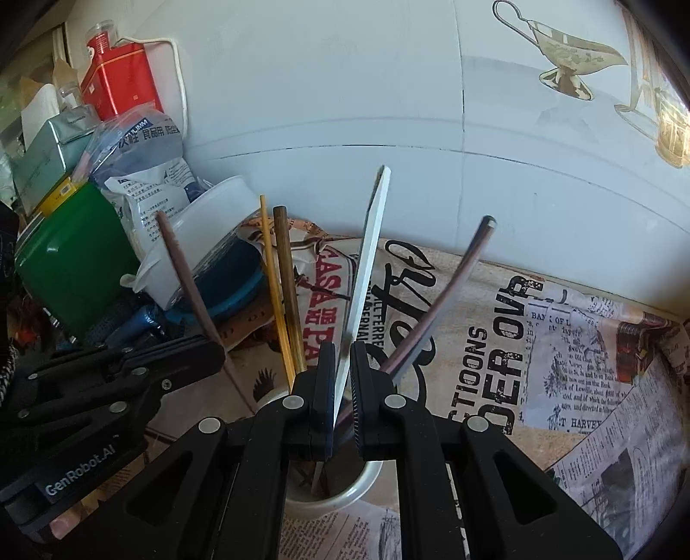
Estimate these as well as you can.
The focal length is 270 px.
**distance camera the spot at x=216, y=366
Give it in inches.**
That's 4.8in.

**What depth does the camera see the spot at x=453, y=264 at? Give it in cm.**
26.1cm from the camera.

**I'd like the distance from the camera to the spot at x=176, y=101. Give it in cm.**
It's 27.2cm away.

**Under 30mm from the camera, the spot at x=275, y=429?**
No

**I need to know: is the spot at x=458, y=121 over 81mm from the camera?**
Yes

